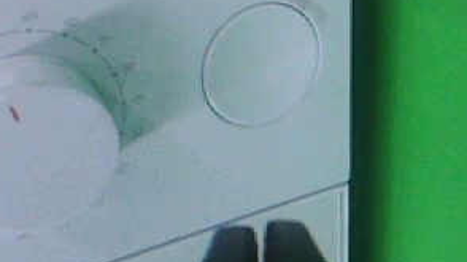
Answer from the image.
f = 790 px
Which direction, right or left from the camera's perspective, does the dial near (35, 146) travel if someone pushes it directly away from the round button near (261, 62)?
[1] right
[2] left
[2]
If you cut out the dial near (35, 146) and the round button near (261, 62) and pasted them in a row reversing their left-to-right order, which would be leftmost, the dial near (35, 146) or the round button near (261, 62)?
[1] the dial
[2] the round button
[2]
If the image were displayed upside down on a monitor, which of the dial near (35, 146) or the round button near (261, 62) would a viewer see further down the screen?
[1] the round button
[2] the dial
[1]
